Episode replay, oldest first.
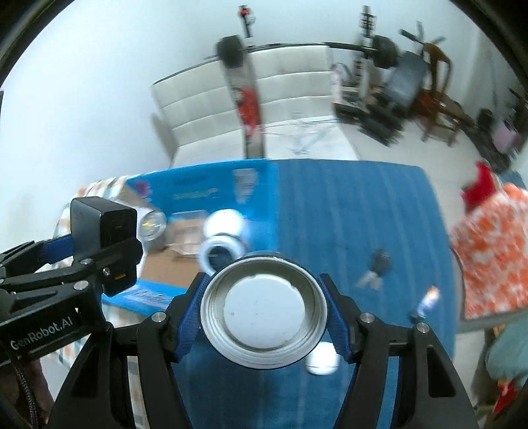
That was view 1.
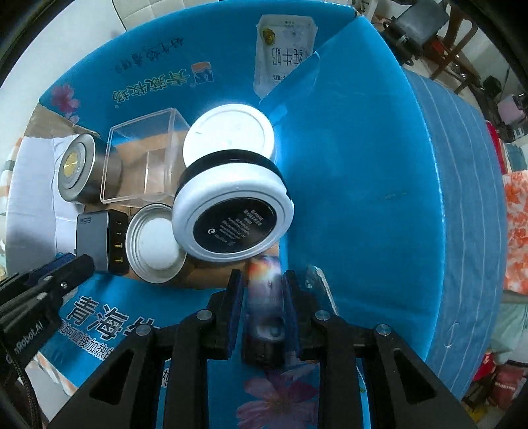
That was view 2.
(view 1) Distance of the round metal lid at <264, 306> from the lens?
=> 9.2 centimeters
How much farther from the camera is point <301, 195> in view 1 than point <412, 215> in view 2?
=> 34.0 centimeters
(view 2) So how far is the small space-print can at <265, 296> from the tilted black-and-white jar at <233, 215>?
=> 5.1 centimeters
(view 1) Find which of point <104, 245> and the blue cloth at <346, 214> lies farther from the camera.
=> The blue cloth at <346, 214>
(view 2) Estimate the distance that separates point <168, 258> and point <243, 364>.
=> 8.7 centimeters
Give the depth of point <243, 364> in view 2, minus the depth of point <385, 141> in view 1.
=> -126.2 centimeters
